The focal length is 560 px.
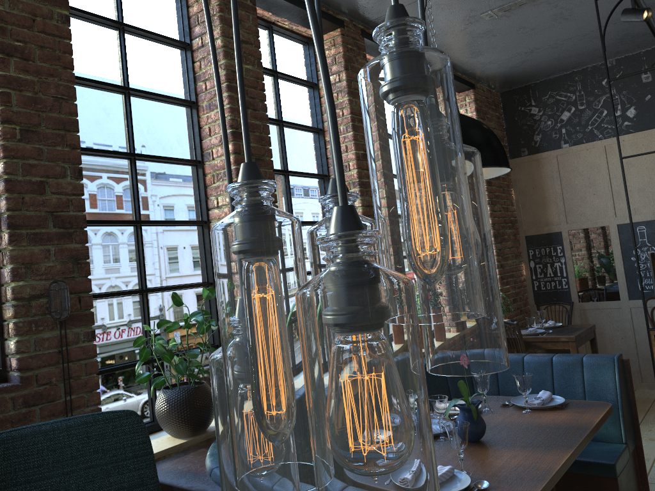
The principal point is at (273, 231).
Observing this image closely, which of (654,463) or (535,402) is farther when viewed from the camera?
(654,463)

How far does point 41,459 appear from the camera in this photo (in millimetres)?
1802

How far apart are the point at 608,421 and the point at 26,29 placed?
357cm

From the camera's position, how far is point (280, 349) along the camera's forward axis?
0.44m

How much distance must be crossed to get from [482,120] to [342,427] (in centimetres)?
612

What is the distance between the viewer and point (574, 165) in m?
5.95

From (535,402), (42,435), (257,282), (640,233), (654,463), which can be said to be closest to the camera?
(257,282)

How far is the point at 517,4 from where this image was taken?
12.8 feet

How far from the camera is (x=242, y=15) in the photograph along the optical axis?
321 centimetres

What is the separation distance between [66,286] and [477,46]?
428 centimetres

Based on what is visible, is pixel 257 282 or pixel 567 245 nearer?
pixel 257 282

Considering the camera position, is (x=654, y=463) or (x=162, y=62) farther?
(x=654, y=463)

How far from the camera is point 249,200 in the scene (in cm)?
47

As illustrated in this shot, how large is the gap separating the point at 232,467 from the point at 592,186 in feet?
20.7

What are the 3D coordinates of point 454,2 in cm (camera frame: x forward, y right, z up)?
(408, 130, 165)

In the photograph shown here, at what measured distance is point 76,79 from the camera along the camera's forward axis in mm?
2640

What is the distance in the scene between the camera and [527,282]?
20.6 feet

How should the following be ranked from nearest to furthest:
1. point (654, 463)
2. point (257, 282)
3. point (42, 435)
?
point (257, 282) → point (42, 435) → point (654, 463)

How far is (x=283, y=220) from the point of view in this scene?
45 cm

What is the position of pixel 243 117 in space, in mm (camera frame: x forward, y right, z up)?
(490, -27, 98)

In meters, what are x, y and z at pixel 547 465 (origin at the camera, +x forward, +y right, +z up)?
(2.17, 1.05, -0.90)

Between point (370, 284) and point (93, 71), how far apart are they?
8.92ft

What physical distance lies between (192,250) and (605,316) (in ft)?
15.6
